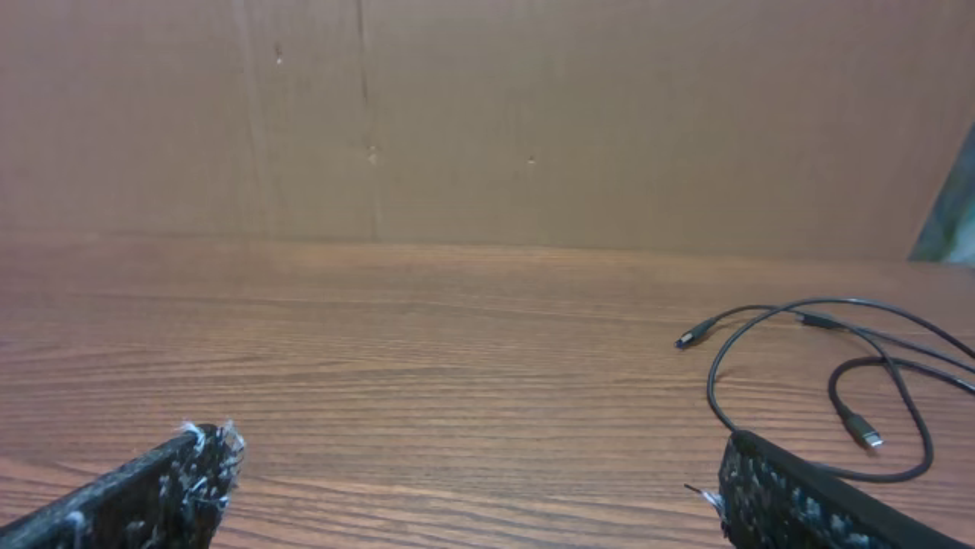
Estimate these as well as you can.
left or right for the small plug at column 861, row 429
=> right
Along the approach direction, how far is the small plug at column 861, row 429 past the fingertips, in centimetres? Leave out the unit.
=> 19.2
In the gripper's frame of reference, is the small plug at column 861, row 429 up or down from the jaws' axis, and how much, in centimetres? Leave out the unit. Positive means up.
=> -16.7
